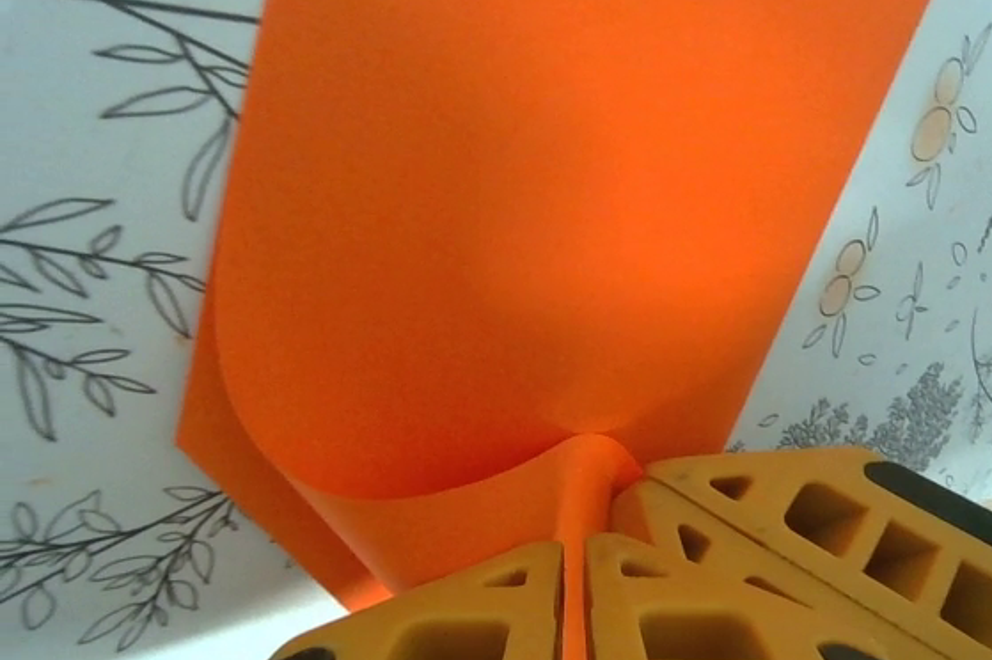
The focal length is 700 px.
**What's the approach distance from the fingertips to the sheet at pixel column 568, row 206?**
2.0cm.

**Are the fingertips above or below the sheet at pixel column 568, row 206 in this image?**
Below.

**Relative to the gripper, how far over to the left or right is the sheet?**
Left 0.1cm.

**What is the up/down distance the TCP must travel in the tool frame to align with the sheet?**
Up 4.4cm.

